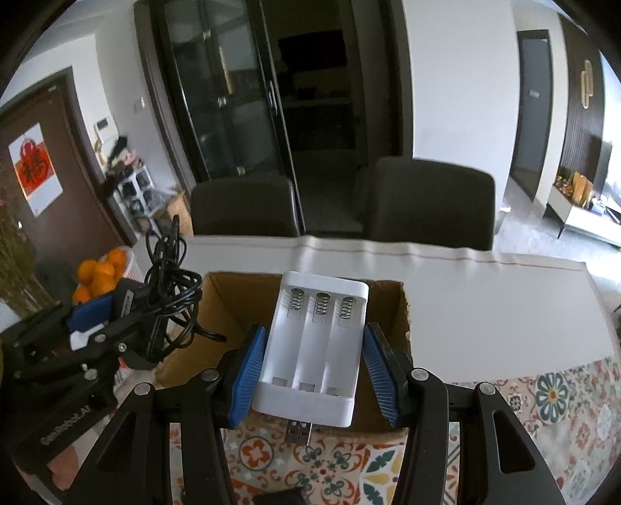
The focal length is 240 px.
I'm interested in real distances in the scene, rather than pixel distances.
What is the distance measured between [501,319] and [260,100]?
1467 mm

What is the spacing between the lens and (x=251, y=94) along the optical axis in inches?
42.92

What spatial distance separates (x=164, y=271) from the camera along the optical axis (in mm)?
129

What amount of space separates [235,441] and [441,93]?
4.550 ft

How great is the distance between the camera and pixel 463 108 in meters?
0.802

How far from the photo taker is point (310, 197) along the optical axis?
2097 millimetres

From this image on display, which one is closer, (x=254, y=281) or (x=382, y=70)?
(x=254, y=281)

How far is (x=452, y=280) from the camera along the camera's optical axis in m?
0.400

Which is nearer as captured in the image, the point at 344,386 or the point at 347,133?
the point at 344,386

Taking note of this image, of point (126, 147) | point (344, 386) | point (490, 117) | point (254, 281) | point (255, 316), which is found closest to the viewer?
point (344, 386)

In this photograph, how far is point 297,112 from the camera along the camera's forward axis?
256.3 centimetres

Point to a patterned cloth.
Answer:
[543,420]

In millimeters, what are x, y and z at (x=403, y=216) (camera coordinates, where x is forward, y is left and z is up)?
(619, -248, 141)

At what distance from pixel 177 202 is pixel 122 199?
57.5 cm

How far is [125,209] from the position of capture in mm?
1518

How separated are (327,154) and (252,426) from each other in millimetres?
3117

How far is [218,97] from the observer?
111.9 cm

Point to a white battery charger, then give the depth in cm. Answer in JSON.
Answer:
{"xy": [314, 342], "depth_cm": 11.1}

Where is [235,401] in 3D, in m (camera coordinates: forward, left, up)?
(0.067, 0.026, -0.044)
